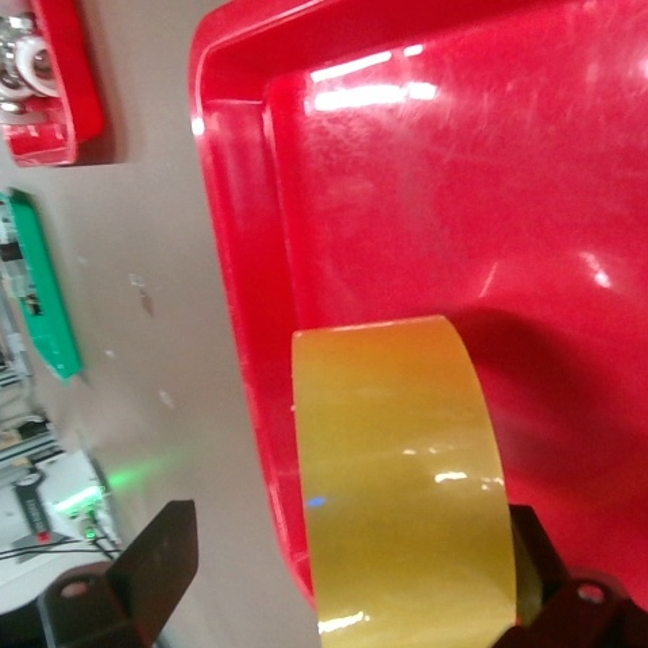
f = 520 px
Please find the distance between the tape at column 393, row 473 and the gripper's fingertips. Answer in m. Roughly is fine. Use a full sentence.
Measured at the fingertips, my distance to the tape at column 393, row 473 is 0.05 m.
